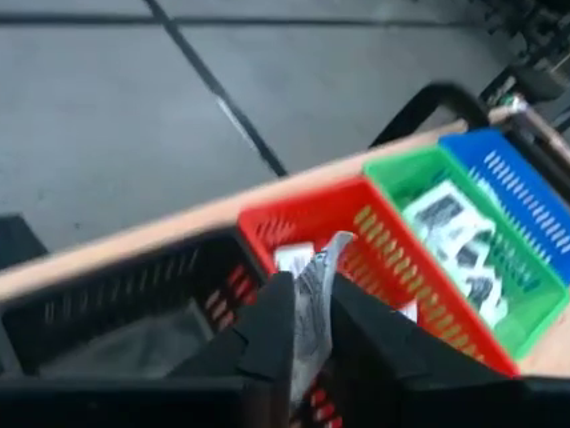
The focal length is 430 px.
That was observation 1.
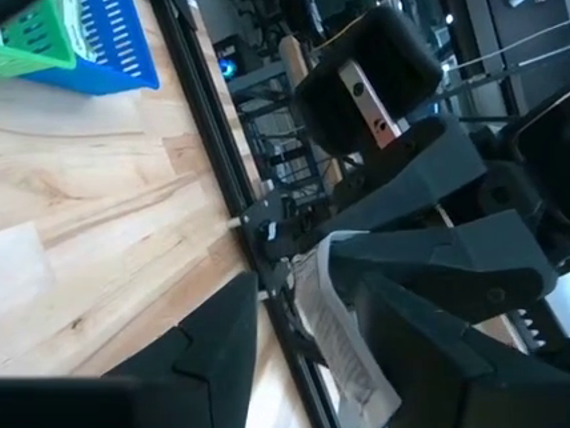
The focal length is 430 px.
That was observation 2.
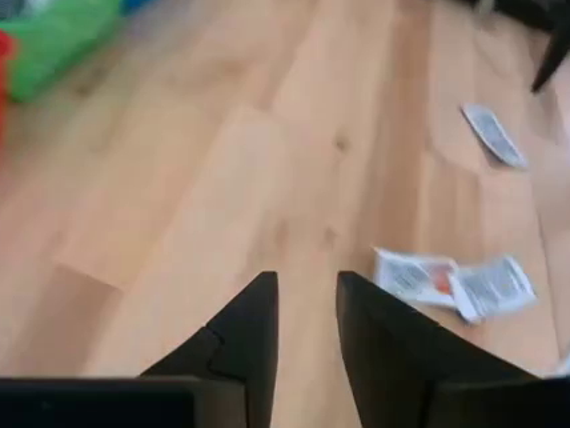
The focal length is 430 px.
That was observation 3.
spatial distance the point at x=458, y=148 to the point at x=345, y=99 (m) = 0.1
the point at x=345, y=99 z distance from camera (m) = 0.3
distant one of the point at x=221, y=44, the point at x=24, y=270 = point at x=221, y=44
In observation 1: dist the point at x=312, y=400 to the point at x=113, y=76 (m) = 1.7
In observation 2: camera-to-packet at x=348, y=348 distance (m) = 0.1
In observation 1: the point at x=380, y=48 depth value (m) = 3.0
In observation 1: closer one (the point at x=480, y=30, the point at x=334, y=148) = point at x=334, y=148
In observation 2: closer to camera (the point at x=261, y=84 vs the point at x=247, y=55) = point at x=261, y=84
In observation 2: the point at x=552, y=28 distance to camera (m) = 3.6
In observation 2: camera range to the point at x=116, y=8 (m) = 0.4
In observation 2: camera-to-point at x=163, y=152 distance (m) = 0.5
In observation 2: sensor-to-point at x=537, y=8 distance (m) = 3.6
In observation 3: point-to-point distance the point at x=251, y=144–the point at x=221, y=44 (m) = 0.1
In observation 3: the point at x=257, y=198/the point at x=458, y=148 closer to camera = point at x=257, y=198
